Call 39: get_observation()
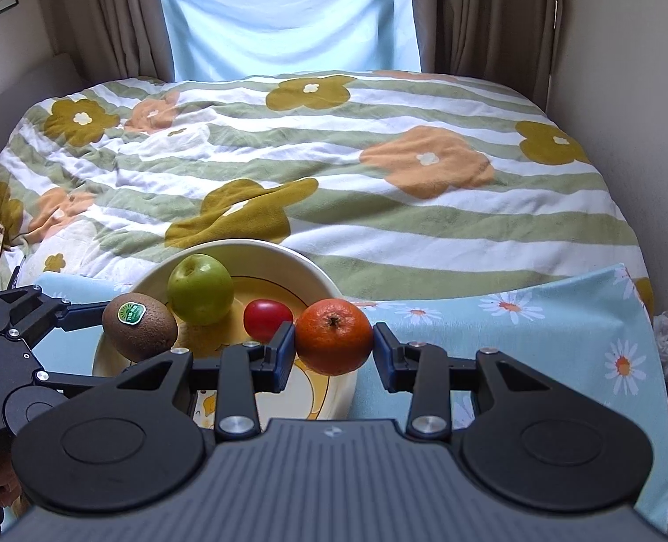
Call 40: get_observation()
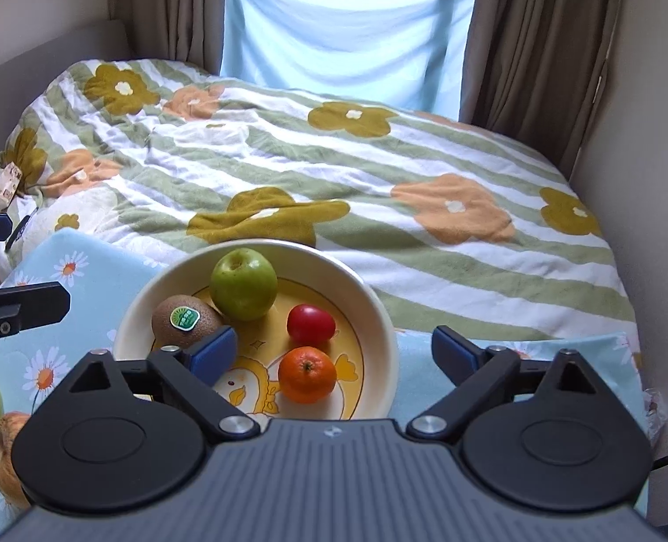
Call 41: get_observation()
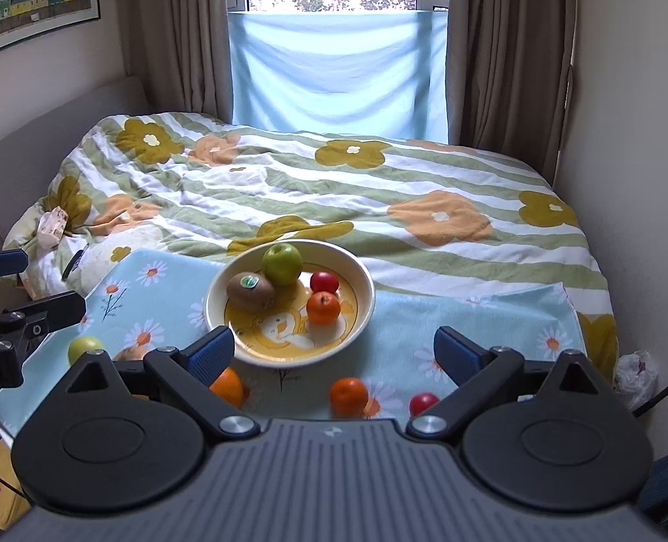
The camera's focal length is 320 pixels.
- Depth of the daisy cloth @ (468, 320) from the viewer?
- around 37.6cm
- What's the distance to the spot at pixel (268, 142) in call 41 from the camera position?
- around 120.9cm
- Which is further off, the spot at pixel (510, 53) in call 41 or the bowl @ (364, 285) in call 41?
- the spot at pixel (510, 53) in call 41
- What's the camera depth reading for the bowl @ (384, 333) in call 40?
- around 22.4cm
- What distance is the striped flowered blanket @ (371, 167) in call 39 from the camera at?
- around 64.8cm
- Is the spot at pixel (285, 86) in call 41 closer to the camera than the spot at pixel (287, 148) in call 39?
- no
